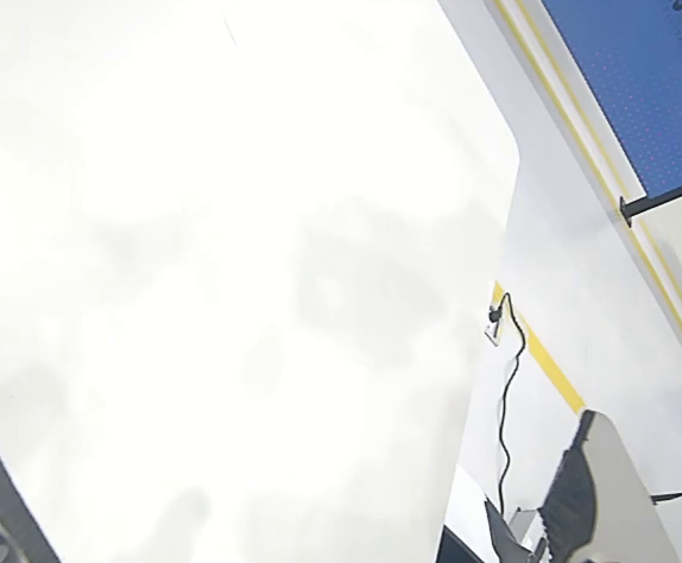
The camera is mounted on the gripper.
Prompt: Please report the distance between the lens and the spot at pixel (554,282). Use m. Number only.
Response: 2.308

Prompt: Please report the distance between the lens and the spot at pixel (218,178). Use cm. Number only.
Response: 31.4

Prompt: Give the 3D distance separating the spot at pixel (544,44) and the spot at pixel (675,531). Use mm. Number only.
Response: 2878

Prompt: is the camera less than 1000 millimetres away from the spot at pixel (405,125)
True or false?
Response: True.

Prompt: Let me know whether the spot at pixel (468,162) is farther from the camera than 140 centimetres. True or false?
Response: False.

